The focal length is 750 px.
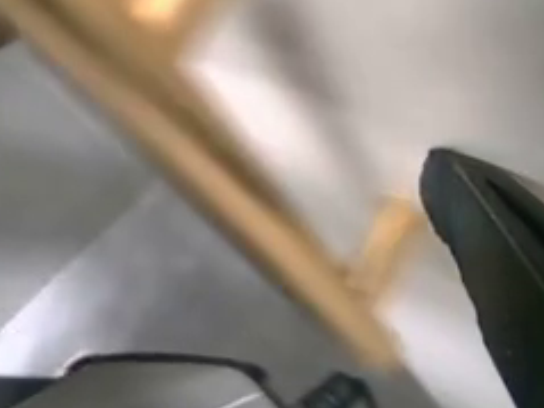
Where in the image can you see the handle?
(167, 117)

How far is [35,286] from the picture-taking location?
2.953 feet

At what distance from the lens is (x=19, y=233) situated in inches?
31.94

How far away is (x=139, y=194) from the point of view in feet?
3.027

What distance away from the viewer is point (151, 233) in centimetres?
90.7

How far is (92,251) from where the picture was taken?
925 mm

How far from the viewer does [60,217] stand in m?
0.851

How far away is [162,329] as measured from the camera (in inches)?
33.52

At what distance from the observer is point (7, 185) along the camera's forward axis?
30.38 inches
